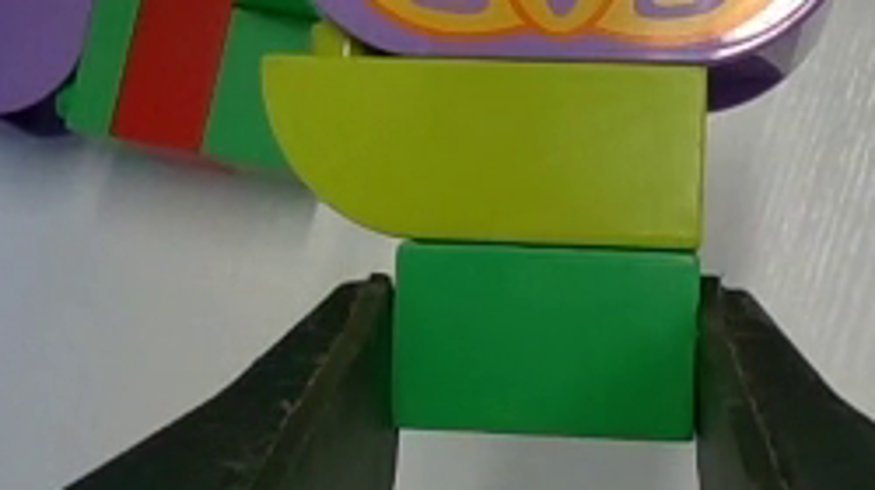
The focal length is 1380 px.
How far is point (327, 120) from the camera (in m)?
0.143
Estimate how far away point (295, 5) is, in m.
0.275
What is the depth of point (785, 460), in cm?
9.4
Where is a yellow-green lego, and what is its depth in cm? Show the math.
Position in the image: (428, 148)
Endpoints: (278, 143), (702, 158)
Size in the image = √((702 - 278)² + (158 - 143)²) = 424 px
Real size ≈ 4.4 cm
Depth = focal length × real size / size in the image = 1380 × 4.4 / 424 = 14.3 cm
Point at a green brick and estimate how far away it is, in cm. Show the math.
Position in the image: (561, 341)
Endpoints: (541, 432), (549, 250)
Size in the image = √((549 - 541)² + (432 - 250)²) = 182 px
Real size ≈ 1.8 cm
Depth = focal length × real size / size in the image = 1380 × 1.8 / 182 = 13.6 cm
